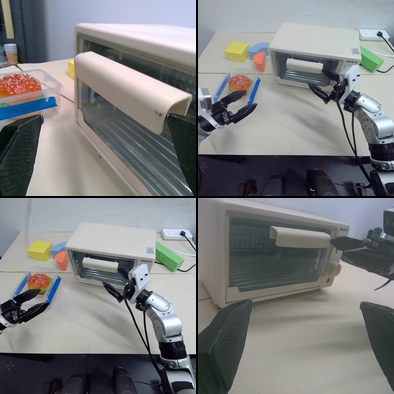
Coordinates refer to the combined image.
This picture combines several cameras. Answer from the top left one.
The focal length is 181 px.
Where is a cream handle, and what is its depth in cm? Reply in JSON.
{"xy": [129, 91], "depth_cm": 12.3}
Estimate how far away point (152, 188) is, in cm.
19.3
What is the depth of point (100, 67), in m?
0.157
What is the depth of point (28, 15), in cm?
94.7
